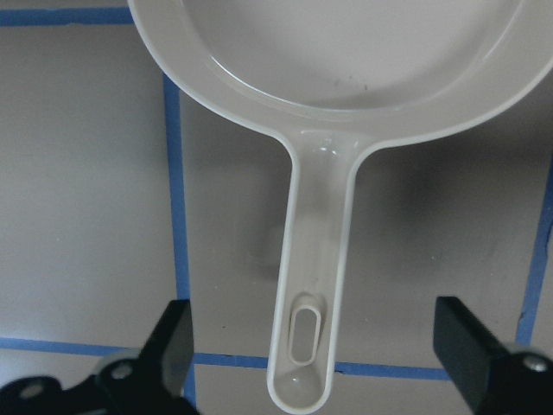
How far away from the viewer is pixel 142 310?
30.2cm

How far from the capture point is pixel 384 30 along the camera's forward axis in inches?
9.07

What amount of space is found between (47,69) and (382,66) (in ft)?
0.70

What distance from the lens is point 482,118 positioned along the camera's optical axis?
0.673ft

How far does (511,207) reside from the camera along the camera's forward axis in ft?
0.83

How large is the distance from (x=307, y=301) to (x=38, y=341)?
24.5 centimetres

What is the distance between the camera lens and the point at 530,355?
0.325 feet

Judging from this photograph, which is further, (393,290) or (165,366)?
(393,290)

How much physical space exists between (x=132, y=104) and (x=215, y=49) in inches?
2.66

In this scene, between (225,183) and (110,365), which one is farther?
(225,183)

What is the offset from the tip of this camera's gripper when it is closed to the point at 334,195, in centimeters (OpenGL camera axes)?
(1.5, 4.4, -4.8)

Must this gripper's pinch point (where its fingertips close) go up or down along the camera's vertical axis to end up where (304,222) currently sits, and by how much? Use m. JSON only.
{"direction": "up", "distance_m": 0.030}

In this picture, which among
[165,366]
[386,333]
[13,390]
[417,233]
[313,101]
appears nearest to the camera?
[13,390]

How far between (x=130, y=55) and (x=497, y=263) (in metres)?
0.27

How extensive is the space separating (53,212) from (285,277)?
18.8 cm

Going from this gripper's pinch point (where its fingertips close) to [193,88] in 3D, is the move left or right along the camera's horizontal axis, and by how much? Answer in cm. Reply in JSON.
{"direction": "left", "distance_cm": 5.7}

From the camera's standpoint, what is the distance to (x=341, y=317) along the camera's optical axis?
28.6 centimetres

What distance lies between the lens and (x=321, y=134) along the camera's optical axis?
213 millimetres

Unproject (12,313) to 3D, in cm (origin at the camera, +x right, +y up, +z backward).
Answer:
(-21.2, -8.4, -31.4)

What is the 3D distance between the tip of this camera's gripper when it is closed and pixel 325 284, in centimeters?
4.5

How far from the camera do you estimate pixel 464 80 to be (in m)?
0.23

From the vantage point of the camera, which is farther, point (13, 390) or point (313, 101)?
point (313, 101)

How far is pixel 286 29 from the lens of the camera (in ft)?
0.77

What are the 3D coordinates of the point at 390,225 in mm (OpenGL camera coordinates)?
(70, -12, -265)

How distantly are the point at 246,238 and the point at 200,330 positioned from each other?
83 millimetres

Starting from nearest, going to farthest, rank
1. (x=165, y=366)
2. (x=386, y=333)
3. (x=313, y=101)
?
(x=165, y=366) → (x=313, y=101) → (x=386, y=333)

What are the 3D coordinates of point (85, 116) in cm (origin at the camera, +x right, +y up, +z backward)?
(-13.1, 5.9, -26.7)
